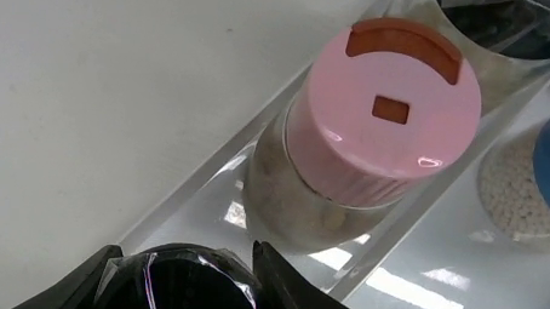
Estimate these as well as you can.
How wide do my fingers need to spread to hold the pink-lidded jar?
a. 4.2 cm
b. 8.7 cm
a. 4.2 cm
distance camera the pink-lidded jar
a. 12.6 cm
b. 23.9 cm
a. 12.6 cm
